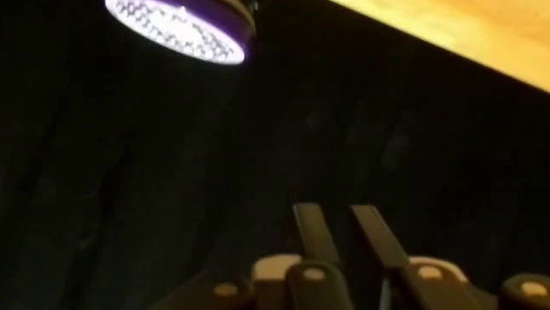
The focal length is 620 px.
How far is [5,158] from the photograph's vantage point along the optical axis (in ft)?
2.576

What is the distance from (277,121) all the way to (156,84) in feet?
0.570

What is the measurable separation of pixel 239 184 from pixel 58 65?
0.291 metres

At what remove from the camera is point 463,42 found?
56.3 cm

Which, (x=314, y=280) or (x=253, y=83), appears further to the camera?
(x=253, y=83)

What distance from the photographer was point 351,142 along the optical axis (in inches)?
34.45

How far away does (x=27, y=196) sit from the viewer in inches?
31.26

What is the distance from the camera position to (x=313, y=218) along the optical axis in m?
0.161

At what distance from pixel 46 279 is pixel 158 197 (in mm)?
183

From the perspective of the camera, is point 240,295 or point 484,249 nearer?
point 240,295

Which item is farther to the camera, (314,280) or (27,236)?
(27,236)

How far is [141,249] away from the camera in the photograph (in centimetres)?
81.3

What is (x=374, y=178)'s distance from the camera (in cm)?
87.2

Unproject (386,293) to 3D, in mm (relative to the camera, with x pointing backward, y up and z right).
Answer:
(-136, -30, 24)

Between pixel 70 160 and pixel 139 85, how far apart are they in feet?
0.446

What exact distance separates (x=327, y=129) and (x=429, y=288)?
74.8 centimetres

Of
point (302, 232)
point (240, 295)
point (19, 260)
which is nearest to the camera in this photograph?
point (240, 295)

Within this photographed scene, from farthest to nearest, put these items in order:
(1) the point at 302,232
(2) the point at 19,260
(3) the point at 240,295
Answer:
(2) the point at 19,260
(1) the point at 302,232
(3) the point at 240,295

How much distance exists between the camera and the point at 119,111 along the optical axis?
2.705 feet

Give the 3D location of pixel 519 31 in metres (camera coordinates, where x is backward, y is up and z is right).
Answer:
(-0.498, 0.095, 0.186)

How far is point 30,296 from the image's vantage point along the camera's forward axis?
79.0 centimetres

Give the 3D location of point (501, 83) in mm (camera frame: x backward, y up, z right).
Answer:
(-909, 100, 317)

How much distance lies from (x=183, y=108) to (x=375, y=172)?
0.913ft
